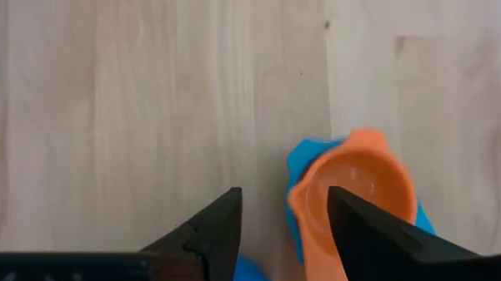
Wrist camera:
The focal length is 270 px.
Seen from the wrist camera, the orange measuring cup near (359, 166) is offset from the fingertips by 4.0 centimetres to the right.
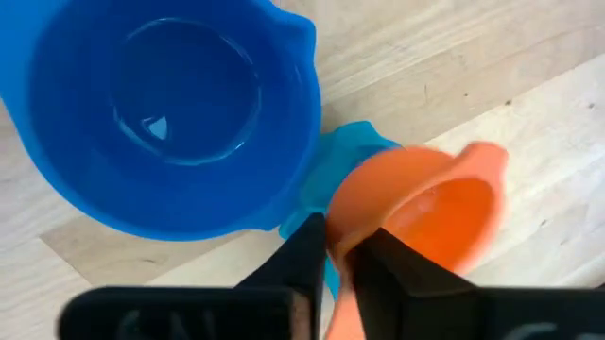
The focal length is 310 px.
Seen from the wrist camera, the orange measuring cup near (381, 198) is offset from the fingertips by 1.1 centimetres to the right.
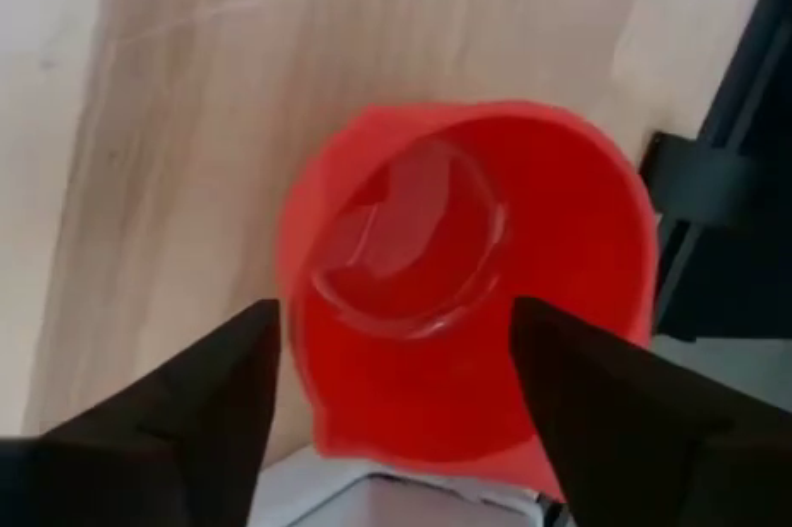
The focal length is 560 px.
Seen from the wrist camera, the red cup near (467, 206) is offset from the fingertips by 2.6 centimetres to the right.
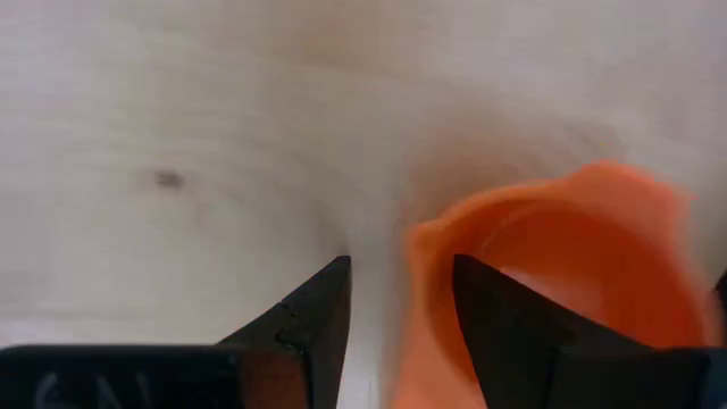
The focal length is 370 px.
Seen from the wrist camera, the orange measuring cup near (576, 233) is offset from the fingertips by 5.6 centimetres to the right.
